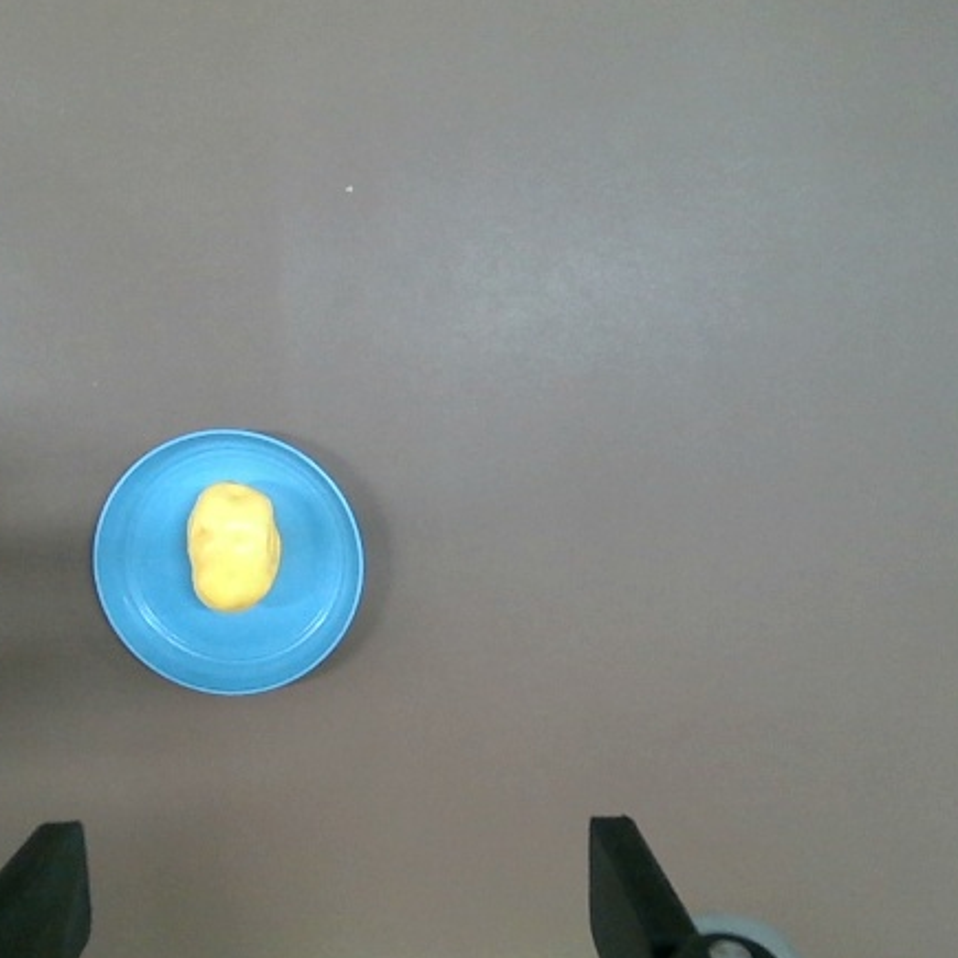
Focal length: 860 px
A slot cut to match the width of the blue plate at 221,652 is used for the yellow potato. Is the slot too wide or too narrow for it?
too wide
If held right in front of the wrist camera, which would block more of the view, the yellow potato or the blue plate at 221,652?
the blue plate
